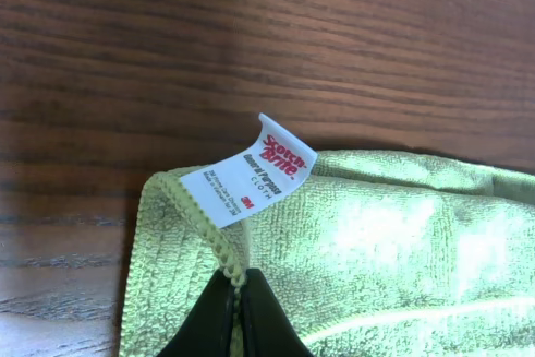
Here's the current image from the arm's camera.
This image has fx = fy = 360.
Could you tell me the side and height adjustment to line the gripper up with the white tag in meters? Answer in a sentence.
Go 0.002 m to the right and 0.007 m up.
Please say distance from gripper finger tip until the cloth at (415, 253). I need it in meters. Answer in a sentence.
I'd put it at 0.124 m.
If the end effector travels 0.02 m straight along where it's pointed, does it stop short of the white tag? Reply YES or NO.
YES
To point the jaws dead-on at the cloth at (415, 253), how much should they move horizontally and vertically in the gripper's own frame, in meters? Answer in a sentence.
To line the gripper up with the cloth at (415, 253) in its own frame, it should move 0.092 m to the right and 0.048 m down.
